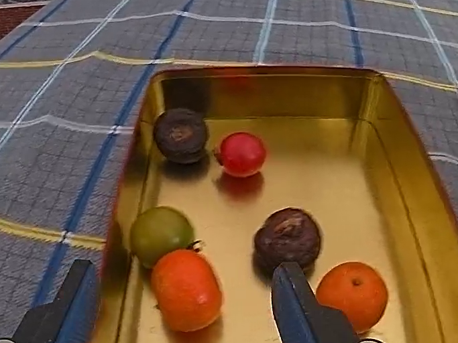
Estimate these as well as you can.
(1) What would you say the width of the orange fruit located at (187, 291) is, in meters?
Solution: Probably around 0.030 meters.
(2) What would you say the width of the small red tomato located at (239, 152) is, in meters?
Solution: Probably around 0.031 meters.
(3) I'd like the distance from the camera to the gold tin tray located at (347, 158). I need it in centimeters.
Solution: About 28.6 centimeters from the camera.
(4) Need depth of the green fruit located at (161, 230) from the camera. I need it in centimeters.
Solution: The green fruit located at (161, 230) sits about 21.4 centimeters away.
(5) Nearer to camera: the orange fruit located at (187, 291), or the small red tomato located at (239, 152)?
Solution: Pretty sure it's the orange fruit.
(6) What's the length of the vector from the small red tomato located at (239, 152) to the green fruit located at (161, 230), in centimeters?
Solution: About 8.2 centimeters apart.
